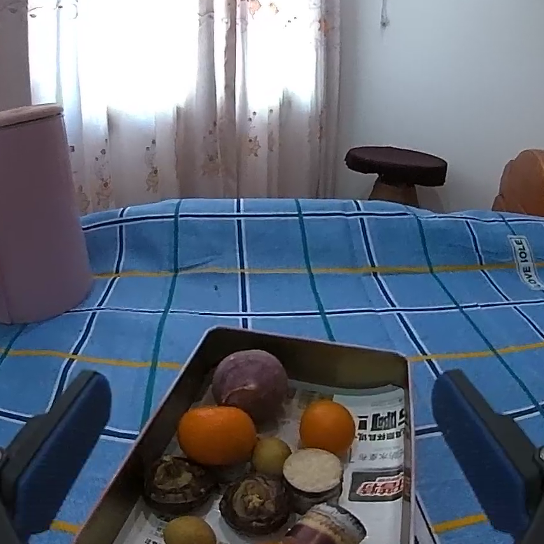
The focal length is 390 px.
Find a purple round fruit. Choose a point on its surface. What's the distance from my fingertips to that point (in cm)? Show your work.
Where the fingertips would meet: pixel (268, 363), depth ≈ 13.1 cm
Purple round fruit: pixel (249, 386), depth ≈ 23.4 cm
Ahead = object depth − fingertip depth = 23.4 − 13.1 = 10.3 cm
Right of the fingertips ≈ -1.2 cm
Down from the fingertips ≈ 4.2 cm
Total distance = √(ahead² + right² + down²) = √(10.3² + (-1.2)² + 4.2²) = 11.2 cm
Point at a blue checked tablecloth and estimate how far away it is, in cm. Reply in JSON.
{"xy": [280, 273], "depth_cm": 44.6}
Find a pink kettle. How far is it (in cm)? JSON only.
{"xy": [6, 216], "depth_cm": 30.9}
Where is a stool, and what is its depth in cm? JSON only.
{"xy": [396, 171], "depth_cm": 200.5}
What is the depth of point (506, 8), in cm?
173.0
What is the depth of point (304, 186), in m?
2.27
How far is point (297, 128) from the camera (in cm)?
212.0
